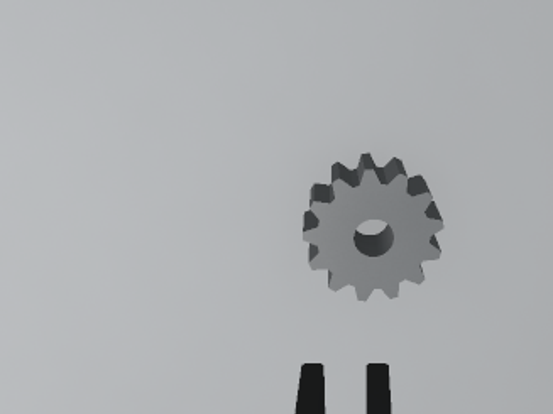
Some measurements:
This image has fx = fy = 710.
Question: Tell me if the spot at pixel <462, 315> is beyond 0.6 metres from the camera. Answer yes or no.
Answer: No.

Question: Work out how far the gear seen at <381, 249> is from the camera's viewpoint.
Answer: Roughly 0.210 metres.

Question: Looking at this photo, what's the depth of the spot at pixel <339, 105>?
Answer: Roughly 0.210 metres.

